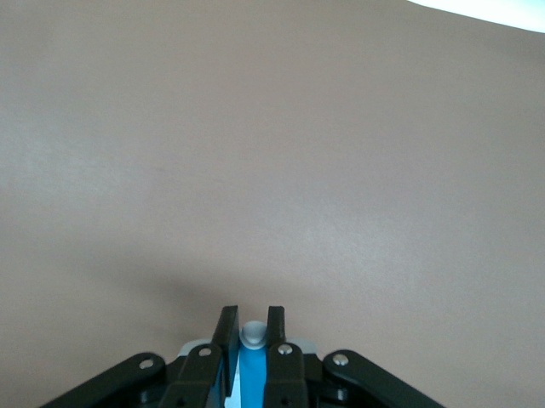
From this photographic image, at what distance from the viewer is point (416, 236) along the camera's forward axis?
38.1 centimetres

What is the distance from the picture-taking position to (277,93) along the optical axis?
41.9 cm

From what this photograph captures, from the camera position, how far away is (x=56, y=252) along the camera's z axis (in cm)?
39.4

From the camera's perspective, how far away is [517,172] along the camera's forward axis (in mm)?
388

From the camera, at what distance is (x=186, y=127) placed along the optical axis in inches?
16.37

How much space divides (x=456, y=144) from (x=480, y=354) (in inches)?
9.44

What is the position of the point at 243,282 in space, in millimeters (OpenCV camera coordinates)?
(-35, 89, 379)

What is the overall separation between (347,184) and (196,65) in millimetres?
250

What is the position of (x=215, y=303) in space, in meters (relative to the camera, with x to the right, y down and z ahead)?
(-0.067, 0.112, 0.377)

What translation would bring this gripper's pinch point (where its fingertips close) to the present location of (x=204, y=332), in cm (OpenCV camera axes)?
(-6.8, 8.5, 20.8)

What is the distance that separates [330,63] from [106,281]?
0.386 metres

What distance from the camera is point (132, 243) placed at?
0.393 meters

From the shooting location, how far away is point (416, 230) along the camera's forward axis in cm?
38.2

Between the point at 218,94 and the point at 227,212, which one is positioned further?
the point at 218,94

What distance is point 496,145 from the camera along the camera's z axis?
395 mm

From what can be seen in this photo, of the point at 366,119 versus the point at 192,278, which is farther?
the point at 366,119

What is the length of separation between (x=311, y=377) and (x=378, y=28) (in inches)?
17.71

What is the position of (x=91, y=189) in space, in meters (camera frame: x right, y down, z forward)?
(-0.227, -0.020, 0.407)

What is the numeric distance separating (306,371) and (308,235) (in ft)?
0.911

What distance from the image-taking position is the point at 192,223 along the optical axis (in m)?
0.394

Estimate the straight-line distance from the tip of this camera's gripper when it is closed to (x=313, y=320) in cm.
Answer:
22.4

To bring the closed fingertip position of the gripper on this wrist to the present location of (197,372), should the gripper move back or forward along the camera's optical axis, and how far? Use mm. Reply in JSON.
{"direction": "back", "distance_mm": 59}

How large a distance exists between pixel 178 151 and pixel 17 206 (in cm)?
21.2

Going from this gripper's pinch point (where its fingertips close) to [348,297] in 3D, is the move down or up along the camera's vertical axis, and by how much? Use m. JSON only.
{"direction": "down", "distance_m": 0.045}
